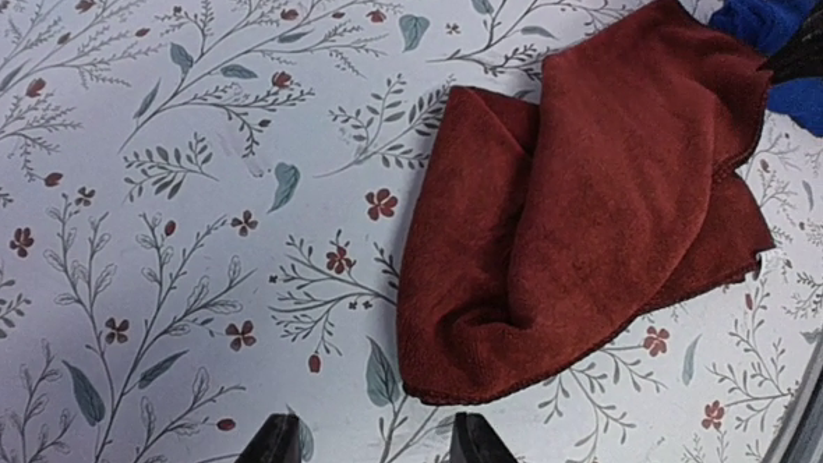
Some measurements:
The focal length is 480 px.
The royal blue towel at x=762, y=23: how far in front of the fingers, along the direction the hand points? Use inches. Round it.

9 inches

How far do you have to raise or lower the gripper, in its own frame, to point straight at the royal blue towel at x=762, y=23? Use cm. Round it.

Up by 9 centimeters

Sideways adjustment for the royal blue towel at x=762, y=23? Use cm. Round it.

Right by 30 centimeters

